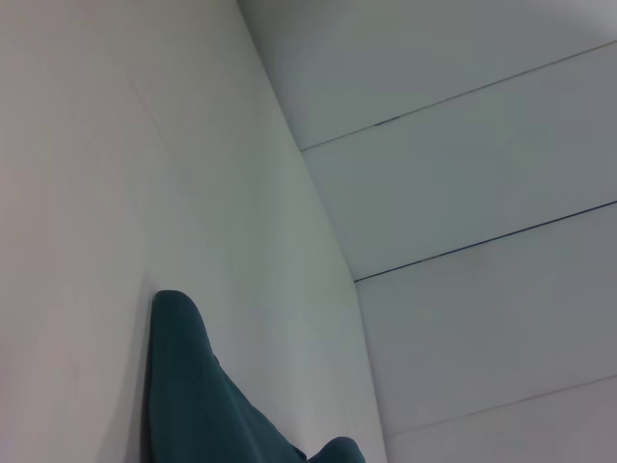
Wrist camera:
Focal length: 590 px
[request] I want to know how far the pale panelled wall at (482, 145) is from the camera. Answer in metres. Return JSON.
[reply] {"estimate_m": 1.122}
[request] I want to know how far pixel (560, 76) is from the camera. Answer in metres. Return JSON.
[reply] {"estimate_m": 1.036}
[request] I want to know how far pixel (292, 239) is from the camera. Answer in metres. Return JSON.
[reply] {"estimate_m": 0.807}
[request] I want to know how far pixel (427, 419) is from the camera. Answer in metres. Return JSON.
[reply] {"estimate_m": 1.076}
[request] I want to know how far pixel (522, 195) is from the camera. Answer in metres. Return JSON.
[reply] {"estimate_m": 1.199}
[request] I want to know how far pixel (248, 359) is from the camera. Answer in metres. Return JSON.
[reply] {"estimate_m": 0.472}
